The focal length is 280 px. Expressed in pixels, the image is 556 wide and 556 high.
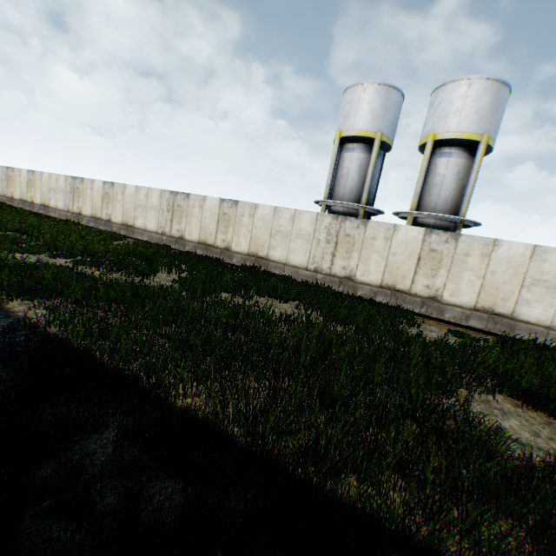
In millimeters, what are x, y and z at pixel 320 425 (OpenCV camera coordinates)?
(571, 1997, 3770)

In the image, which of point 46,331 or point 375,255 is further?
point 375,255

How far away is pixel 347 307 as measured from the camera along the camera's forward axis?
10414 millimetres

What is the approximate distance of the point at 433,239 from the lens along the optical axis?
11.8 m

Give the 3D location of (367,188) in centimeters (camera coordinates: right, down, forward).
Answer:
(590, -590, 1842)

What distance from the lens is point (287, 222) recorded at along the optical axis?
14633 millimetres

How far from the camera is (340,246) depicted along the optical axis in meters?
13.5

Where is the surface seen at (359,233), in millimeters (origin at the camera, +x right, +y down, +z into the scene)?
(3826, -2107, 13094)

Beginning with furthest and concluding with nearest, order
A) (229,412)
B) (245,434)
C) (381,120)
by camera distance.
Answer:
(381,120) > (229,412) > (245,434)

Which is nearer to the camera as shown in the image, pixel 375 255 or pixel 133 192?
pixel 375 255

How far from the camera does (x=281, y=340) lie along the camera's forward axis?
20.6 feet

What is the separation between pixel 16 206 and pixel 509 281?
126 feet

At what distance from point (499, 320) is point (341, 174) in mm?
12935

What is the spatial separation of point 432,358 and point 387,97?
17.6m

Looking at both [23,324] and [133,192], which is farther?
[133,192]

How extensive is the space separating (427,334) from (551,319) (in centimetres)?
498

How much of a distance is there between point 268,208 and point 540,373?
12.4 meters

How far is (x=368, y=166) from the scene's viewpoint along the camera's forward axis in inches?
723

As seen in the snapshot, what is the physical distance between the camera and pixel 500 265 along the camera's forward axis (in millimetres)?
10852

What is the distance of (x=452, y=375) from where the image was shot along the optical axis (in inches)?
251

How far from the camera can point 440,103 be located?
16.5 meters

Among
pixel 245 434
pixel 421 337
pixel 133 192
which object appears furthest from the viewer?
pixel 133 192

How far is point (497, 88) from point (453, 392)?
1807 centimetres
